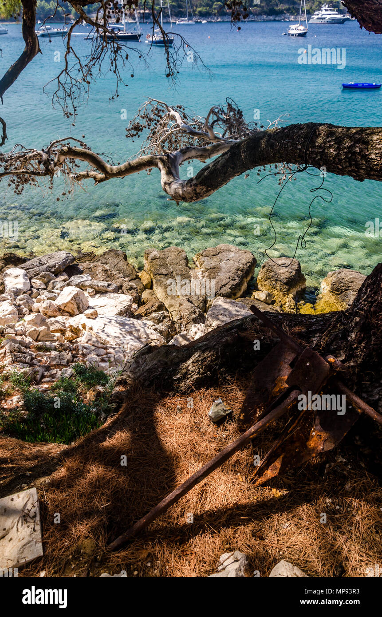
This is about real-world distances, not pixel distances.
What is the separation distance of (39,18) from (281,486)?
214 feet

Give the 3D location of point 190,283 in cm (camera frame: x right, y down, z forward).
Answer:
(-2, -55, 823)

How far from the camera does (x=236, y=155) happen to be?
3043 millimetres

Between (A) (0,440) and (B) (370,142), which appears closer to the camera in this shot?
(B) (370,142)

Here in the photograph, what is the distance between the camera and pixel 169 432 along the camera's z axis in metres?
2.57

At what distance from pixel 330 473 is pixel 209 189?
2.50 metres

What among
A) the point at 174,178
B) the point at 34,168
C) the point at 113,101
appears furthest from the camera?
the point at 113,101

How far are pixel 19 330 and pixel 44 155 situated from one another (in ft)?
7.89

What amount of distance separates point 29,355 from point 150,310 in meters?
2.99

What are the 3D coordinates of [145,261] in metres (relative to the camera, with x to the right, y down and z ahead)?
(-1.12, -1.15, 9.09)

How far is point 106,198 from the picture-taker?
14016 millimetres

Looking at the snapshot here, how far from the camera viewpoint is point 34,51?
16.3 feet

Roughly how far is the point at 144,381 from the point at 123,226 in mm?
9188

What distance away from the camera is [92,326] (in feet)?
18.8

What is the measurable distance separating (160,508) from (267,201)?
42.6 ft

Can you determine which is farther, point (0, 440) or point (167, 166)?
point (167, 166)

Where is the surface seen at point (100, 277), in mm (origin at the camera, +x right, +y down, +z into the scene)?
(-2039, -695, 8383)

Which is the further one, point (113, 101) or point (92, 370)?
point (113, 101)

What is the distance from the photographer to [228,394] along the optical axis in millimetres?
2729

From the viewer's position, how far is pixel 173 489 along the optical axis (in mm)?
2229

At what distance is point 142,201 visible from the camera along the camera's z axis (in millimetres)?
13648

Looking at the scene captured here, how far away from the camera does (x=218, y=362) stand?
9.30 feet

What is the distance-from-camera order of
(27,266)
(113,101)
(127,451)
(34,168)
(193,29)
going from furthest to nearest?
(193,29)
(113,101)
(27,266)
(34,168)
(127,451)
